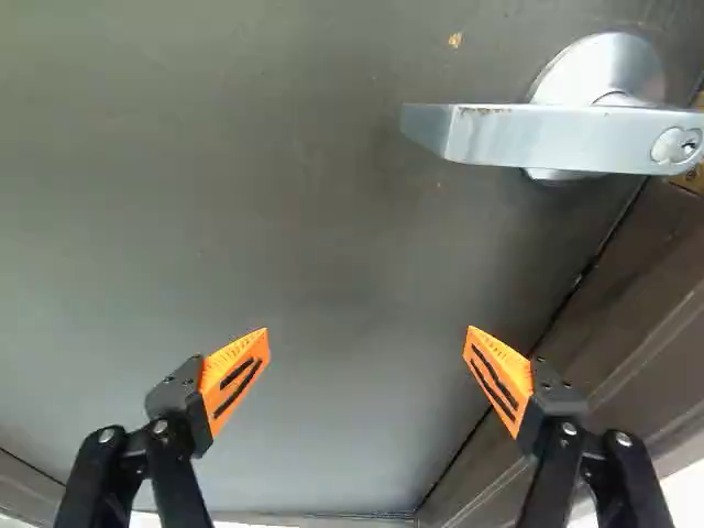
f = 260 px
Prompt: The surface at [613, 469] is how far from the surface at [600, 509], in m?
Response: 0.017

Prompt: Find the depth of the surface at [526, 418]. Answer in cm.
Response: 11.6

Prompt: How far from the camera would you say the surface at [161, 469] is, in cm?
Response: 8.8

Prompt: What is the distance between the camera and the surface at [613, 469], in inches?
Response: 3.7

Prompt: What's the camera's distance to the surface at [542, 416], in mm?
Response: 109

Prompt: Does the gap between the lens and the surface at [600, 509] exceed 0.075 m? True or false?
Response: true

